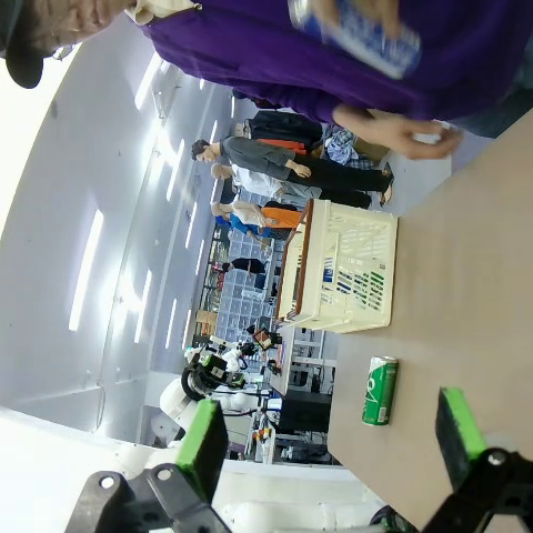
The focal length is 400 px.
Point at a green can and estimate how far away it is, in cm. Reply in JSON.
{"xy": [380, 389], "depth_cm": 73.5}
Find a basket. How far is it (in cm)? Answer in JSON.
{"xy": [344, 268], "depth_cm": 83.0}
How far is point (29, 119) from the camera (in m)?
2.038
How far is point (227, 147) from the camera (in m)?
3.296
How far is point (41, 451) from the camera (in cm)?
164.5
